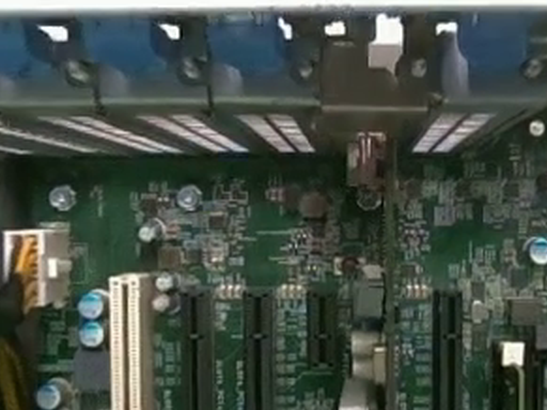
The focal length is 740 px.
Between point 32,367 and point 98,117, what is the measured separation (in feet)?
0.410

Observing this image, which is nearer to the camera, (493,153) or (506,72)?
(506,72)

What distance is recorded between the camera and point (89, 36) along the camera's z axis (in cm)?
12.6

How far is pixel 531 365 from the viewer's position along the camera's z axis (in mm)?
222

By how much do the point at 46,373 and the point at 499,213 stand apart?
158 millimetres

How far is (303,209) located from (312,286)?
2.5 centimetres

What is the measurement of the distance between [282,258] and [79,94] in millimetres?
116

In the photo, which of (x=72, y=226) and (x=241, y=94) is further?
(x=72, y=226)

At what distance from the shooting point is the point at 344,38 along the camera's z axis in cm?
13.4

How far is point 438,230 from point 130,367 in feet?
0.353

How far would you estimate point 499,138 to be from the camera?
0.775 feet

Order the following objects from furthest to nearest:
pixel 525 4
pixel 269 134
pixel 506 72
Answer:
pixel 269 134, pixel 506 72, pixel 525 4

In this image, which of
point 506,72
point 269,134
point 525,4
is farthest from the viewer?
point 269,134

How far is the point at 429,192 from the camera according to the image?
23.8 cm

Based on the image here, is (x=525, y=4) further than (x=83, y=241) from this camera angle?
No

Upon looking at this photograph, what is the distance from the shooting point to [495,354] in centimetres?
23.3

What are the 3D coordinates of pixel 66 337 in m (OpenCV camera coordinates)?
(-0.067, 0.044, 0.251)

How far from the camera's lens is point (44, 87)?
0.140m

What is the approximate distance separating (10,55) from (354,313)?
137 mm

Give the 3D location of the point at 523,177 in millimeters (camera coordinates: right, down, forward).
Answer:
(82, -9, 235)

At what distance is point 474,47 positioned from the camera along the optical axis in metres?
0.123

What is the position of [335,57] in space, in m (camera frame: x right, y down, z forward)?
(0.011, -0.026, 0.134)

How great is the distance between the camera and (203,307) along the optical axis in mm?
243
